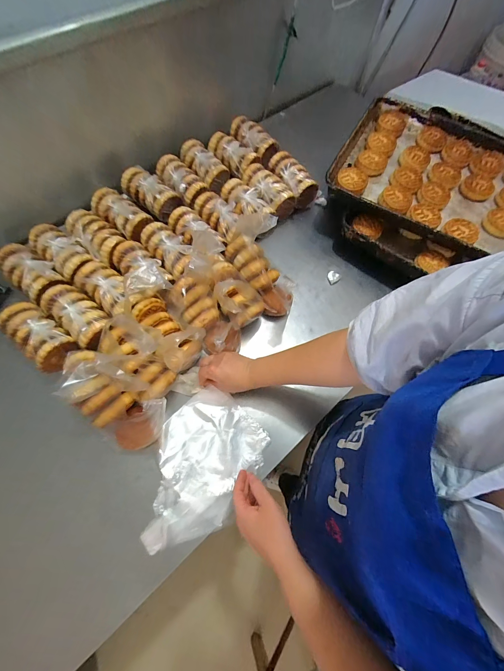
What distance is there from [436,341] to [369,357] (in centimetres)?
8.0

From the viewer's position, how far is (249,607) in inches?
42.69

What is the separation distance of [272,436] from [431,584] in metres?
0.395

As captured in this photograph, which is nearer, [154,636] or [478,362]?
[478,362]

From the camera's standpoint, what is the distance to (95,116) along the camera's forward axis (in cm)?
64.1

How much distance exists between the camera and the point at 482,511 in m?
0.164

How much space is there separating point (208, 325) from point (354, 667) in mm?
497

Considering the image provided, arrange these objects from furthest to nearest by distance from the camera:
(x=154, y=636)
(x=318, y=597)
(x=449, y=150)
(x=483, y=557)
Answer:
1. (x=154, y=636)
2. (x=449, y=150)
3. (x=318, y=597)
4. (x=483, y=557)

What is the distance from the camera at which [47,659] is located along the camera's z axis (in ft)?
1.410

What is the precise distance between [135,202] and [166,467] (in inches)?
25.99

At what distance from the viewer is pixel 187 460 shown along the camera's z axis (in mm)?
523

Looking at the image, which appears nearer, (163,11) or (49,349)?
(49,349)

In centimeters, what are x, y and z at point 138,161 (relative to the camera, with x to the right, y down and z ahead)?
(-31.7, -48.5, 77.3)

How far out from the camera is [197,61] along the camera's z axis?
2.480 feet

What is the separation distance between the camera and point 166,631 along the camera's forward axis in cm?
104.5

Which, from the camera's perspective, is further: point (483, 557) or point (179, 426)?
point (179, 426)

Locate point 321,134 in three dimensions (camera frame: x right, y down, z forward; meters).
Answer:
(0.270, -0.778, 1.075)

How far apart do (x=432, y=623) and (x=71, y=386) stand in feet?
1.679

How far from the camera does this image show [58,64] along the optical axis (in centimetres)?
54.0

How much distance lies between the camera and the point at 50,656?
431 millimetres

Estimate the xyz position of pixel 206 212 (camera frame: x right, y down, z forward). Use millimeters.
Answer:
(-112, -303, 685)

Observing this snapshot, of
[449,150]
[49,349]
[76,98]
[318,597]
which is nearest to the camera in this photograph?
[318,597]

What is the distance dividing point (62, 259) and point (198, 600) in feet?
4.320
